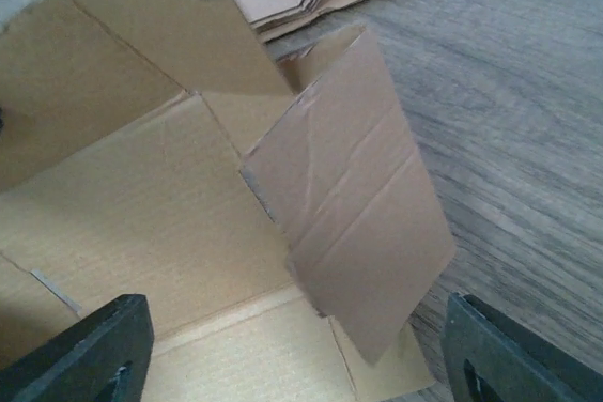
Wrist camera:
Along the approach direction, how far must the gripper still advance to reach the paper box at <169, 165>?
7.3 centimetres

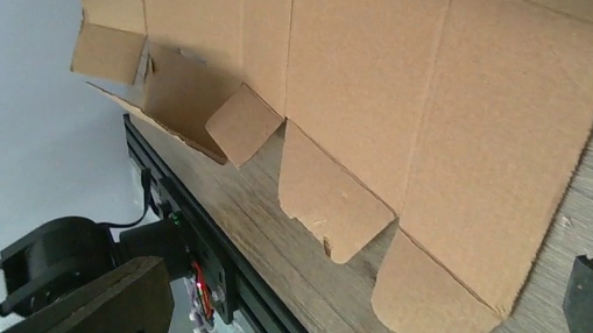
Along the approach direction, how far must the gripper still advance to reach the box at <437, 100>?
8.7 centimetres

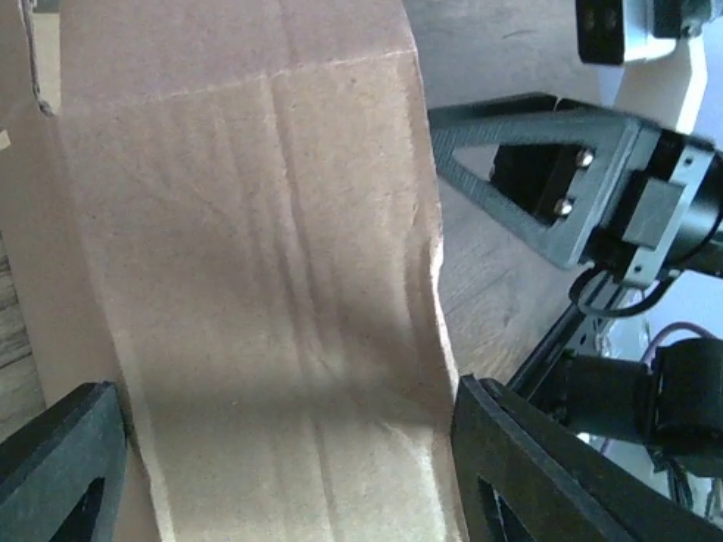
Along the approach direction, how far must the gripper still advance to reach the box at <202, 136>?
1.5 centimetres

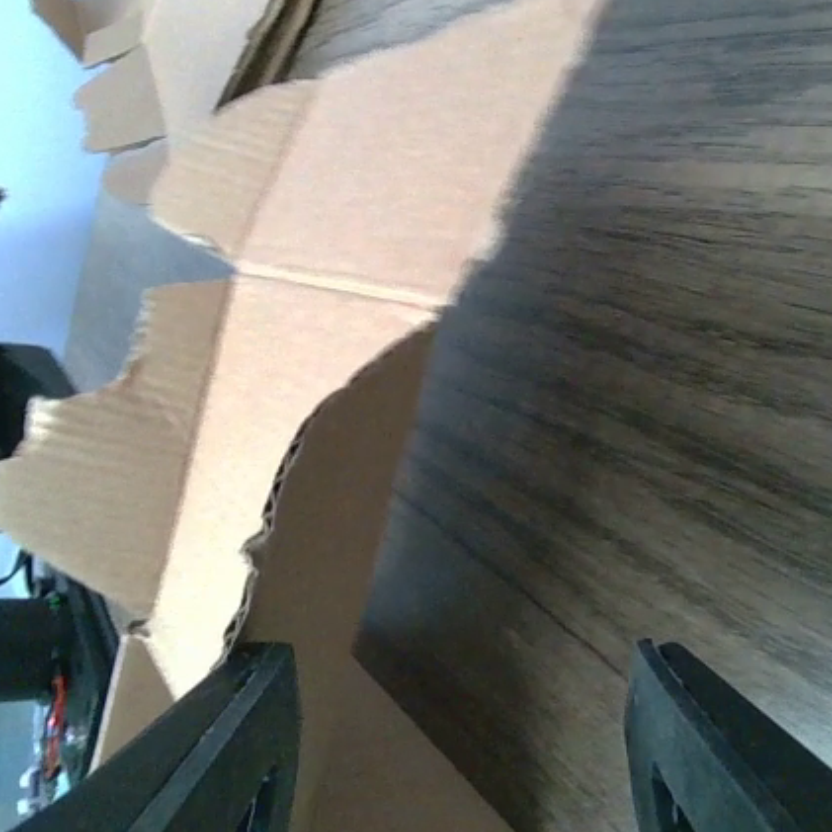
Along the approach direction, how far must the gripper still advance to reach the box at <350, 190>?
9.4 centimetres

